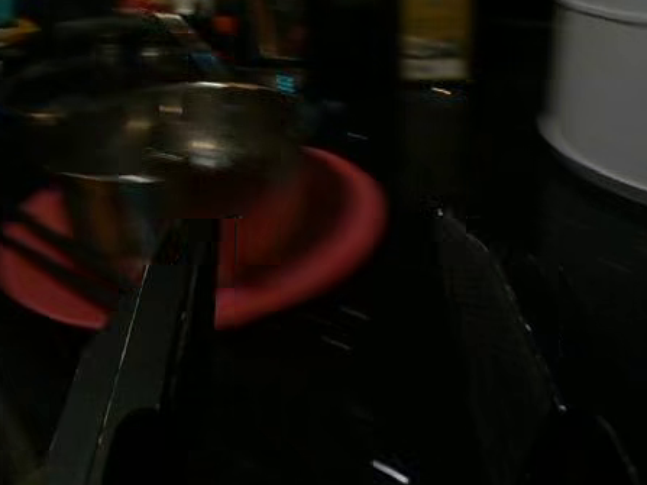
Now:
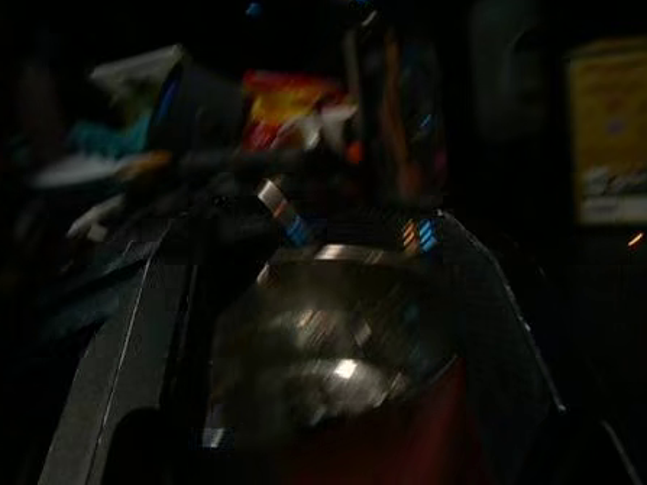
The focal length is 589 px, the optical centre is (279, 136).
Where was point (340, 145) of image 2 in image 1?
[213, 12]
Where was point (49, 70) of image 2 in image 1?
out of view
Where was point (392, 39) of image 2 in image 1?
out of view
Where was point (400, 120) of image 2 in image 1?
out of view
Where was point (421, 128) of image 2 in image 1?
out of view
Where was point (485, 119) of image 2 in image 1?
out of view
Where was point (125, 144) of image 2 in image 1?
out of view
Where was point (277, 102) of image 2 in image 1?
out of view
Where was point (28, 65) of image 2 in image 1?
out of view
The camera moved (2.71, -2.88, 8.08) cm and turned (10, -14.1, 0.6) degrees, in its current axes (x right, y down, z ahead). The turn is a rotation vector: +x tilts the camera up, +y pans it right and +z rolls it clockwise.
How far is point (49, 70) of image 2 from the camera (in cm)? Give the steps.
Match in image 1: out of view, so can't triangulate
Depth ≈ 105.6 cm
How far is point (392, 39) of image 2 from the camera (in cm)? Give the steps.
Match in image 1: out of view, so can't triangulate
Depth ≈ 41.4 cm
